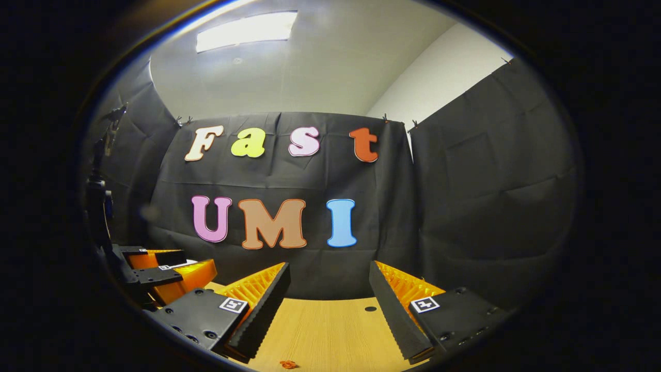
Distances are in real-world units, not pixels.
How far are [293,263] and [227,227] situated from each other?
440 millimetres

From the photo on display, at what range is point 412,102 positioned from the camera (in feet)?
4.033

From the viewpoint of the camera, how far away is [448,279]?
0.624 metres

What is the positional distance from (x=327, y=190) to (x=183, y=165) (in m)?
1.110

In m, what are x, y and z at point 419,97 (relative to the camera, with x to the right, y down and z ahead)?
(0.870, -1.107, 1.121)

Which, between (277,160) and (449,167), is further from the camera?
(277,160)

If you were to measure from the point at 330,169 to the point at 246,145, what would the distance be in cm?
58.7

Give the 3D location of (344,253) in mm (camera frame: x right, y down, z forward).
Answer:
(95, 304, 848)

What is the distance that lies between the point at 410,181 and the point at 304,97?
6.883ft

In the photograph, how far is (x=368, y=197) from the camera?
3.030 feet

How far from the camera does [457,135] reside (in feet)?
2.242

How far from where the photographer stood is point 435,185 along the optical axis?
32.93 inches

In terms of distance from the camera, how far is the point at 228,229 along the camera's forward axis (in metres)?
0.843

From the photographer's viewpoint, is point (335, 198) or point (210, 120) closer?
point (335, 198)

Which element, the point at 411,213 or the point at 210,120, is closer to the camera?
the point at 411,213

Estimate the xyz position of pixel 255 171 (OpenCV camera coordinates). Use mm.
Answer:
(-419, -206, 937)

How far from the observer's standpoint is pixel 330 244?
85.6 cm

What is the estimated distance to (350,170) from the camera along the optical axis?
957 mm

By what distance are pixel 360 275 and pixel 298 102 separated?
2.603 metres

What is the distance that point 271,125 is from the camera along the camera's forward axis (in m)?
1.035

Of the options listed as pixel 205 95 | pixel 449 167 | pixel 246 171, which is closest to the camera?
pixel 449 167

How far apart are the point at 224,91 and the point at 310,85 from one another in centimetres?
122.2

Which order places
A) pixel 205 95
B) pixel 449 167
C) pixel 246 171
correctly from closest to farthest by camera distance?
pixel 449 167 → pixel 246 171 → pixel 205 95
